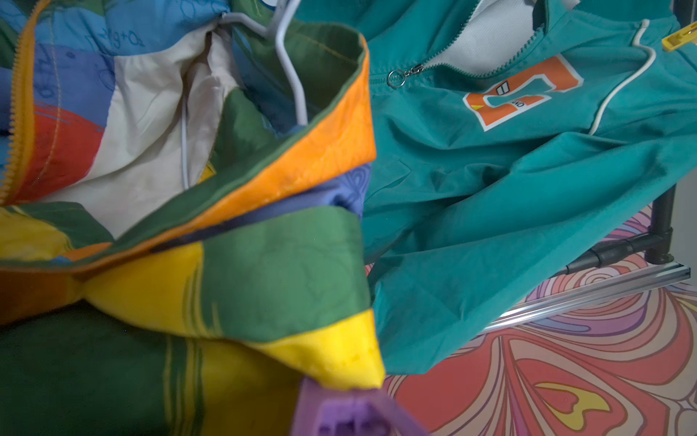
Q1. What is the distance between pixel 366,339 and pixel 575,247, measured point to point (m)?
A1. 0.187 m.

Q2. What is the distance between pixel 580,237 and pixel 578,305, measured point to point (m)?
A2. 0.721 m.

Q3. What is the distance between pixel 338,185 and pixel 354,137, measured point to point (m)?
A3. 0.017 m.

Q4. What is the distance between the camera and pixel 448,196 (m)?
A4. 0.234 m.

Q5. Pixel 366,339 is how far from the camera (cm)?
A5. 7.2 cm.

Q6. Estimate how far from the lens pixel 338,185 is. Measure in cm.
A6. 8.3 cm.

